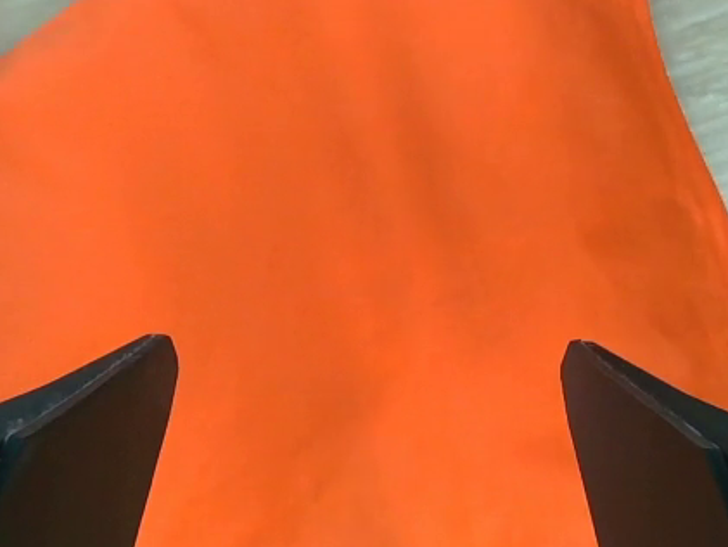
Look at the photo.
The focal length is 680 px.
Looking at this photo, what's the depth of the spot at [611, 392]? No need to be exact.
Answer:
approximately 12 centimeters
How far back from the lens is the cloth located at [341, 201]? No need to be exact.
Answer:
approximately 35 centimeters
From where this photo was taken, how far away is the spot at [395, 542]? No need to be exact.
Answer:
approximately 36 centimeters
What's the depth of the spot at [237, 450] in this frame? No need to be exact.
Answer:
approximately 37 centimeters
Tell me the distance from the viewpoint to the spot at [725, 38]. No need to be exact.
Answer:
approximately 32 centimeters
Need depth of the spot at [241, 115] from the camera. No need to be exact.
Answer:
approximately 36 centimeters
how far away is the spot at [244, 305] from the camera in this shot
No need to be exact.
Answer:
approximately 37 centimeters
